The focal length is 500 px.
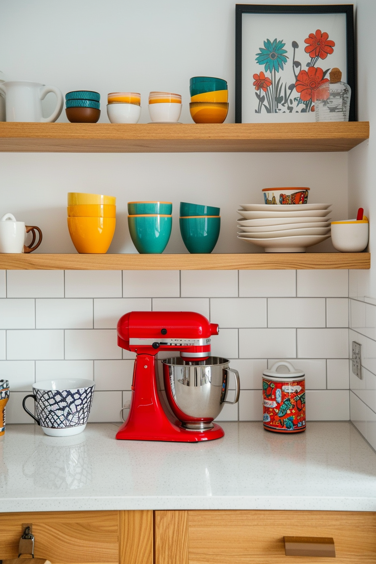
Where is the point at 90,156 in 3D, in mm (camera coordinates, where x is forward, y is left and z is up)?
(1676, 330, 423)

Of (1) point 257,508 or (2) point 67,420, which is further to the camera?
(2) point 67,420

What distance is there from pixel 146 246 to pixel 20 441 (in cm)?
72

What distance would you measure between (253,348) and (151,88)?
936 millimetres

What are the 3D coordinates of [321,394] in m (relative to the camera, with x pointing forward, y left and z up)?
(1.70, -0.46, -0.39)

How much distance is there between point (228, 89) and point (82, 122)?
1.61ft

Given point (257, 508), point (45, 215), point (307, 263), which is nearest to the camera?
point (257, 508)

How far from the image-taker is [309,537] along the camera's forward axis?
1.18 metres

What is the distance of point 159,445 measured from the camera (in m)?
1.49

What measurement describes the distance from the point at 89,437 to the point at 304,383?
0.70m

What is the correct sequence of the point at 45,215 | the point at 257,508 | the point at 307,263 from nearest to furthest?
the point at 257,508 < the point at 307,263 < the point at 45,215

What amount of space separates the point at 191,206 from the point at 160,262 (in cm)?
20

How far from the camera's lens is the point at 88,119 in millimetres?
1460

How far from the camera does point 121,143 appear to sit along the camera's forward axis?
4.89 ft

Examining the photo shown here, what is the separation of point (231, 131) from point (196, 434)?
2.95ft

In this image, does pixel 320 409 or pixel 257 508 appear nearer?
pixel 257 508

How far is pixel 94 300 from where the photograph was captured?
1692 millimetres

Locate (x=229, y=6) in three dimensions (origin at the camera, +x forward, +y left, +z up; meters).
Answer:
(1.63, -0.14, 0.90)

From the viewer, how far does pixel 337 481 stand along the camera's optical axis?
1.24 meters

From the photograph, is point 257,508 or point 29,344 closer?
point 257,508

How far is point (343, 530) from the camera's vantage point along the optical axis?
1.18m

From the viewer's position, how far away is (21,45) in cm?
164

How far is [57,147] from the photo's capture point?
156 cm
